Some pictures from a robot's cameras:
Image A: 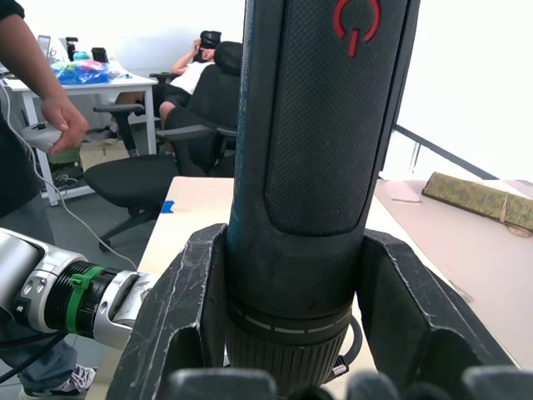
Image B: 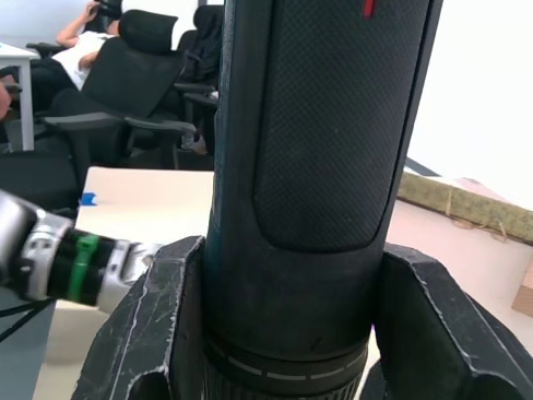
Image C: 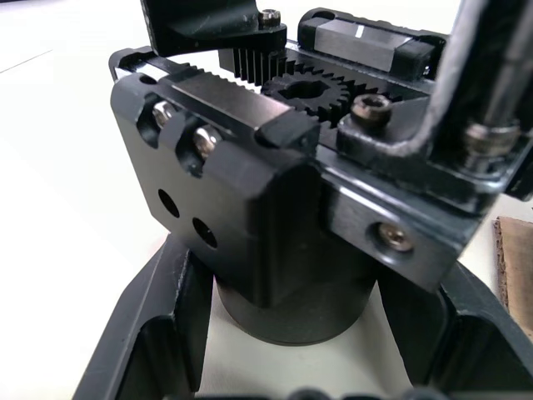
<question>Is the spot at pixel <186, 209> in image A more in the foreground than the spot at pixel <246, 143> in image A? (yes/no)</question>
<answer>no</answer>
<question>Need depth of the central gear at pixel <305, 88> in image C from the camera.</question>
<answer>Depth: 0.065 m.</answer>
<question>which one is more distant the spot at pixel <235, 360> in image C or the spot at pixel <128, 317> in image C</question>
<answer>Farther: the spot at pixel <235, 360> in image C</answer>
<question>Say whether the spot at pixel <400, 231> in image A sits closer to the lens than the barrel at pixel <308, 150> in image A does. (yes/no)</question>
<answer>no</answer>
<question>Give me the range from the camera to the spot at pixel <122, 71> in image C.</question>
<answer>It's roughly 0.065 m from the lens.</answer>
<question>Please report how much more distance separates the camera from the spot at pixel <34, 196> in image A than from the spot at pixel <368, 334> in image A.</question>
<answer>Something like 0.603 m.</answer>
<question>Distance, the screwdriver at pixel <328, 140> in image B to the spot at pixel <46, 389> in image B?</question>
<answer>I'd say 0.313 m.</answer>
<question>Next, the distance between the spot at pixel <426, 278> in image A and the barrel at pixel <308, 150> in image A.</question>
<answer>It's about 0.036 m.</answer>
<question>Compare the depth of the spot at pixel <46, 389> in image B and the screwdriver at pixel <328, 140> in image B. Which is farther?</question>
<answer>The spot at pixel <46, 389> in image B is farther.</answer>
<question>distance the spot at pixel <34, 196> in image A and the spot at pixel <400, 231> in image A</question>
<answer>That's roughly 0.734 m.</answer>
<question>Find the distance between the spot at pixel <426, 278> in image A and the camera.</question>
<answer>Around 0.066 m.</answer>
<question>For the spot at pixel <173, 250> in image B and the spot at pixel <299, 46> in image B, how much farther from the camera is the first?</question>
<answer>About 0.023 m further away.</answer>
